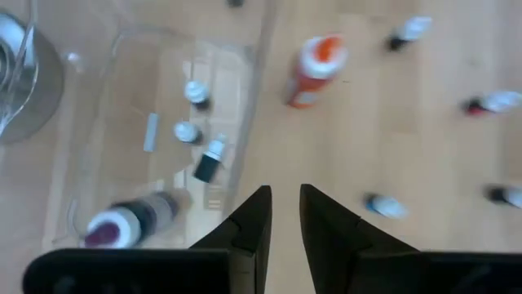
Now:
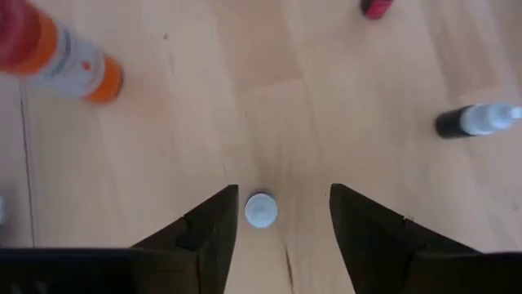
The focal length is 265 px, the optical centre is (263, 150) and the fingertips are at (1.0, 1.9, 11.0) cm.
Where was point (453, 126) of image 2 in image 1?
[500, 195]
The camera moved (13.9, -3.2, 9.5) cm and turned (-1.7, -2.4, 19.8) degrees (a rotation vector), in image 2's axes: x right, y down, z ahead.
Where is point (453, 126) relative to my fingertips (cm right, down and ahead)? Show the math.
Match in image 1: (500, 195)
Lens distortion: too large to triangulate
Depth ≈ 16.6 cm
Right of the camera = (x - centre x) * depth / focal length = (453 - 263) * 16.6 / 265 = 11.9 cm
Down from the camera = (y - centre y) * depth / focal length = (126 - 150) * 16.6 / 265 = -1.5 cm
Offset = (right, down, depth) - fingertips = (11.9, -1.5, 16.6) - (1.0, 1.9, 11.0) = (10.9, -3.4, 5.6) cm
Would closing now pinch that exact spot? no
